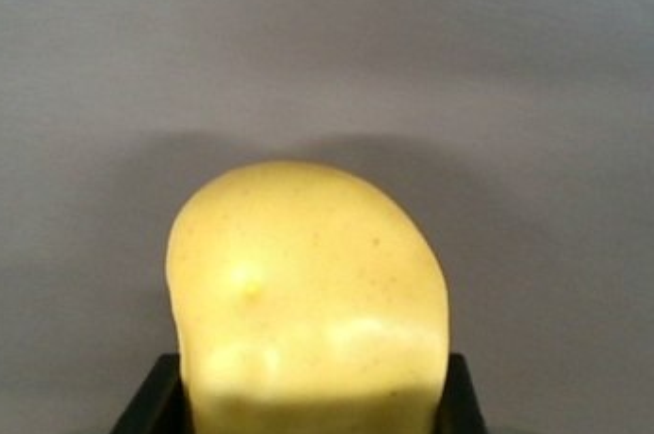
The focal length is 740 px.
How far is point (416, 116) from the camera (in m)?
0.164
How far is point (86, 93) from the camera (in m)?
0.158
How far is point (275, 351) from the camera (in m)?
0.123
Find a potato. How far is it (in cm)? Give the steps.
Pixel: (307, 285)
Edges: (184, 376), (443, 376)
Apparent size = 443 - 184 = 259 px
Physical size ≈ 4.6 cm
Distance from the camera = focal length × physical size / apparent size = 740 × 4.6 / 259 = 13.1 cm
